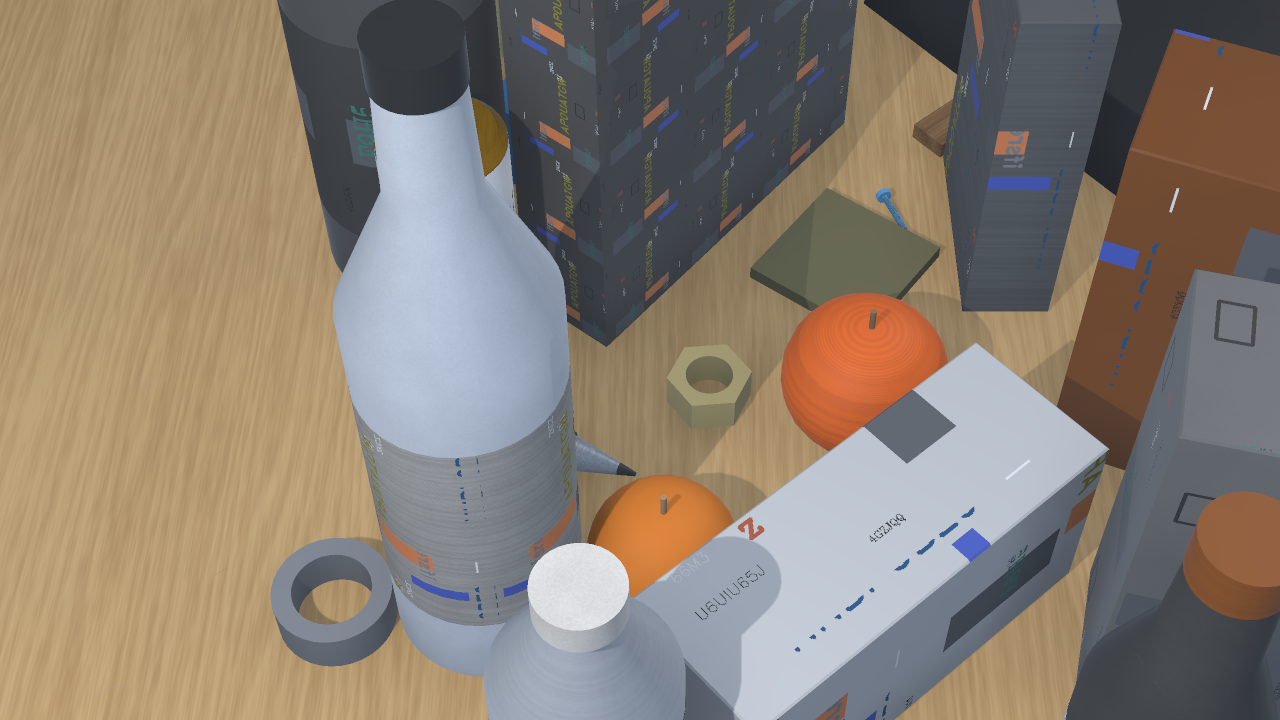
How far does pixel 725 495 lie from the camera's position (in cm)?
77.5

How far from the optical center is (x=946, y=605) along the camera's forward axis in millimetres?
663

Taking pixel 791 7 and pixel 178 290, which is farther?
pixel 178 290

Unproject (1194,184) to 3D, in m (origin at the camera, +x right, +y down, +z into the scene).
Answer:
(0.195, -0.062, 0.647)

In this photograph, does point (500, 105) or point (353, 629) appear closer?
point (353, 629)

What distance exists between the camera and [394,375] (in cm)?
57.8

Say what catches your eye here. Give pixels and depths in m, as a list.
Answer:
- bolt (885, 198): 0.873 m

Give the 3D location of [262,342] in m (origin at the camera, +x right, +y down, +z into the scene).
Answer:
(-0.170, -0.008, 0.829)

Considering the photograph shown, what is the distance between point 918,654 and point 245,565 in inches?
10.93

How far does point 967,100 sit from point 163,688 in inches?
16.79

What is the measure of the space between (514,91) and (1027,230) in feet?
0.754

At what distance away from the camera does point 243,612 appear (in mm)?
743

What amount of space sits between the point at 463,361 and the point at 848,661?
0.563ft

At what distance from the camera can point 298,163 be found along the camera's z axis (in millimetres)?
898

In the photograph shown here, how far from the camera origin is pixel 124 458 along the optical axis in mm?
790

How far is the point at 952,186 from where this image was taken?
86.5 cm

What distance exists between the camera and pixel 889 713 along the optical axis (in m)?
0.700

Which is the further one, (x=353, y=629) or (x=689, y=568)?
(x=353, y=629)
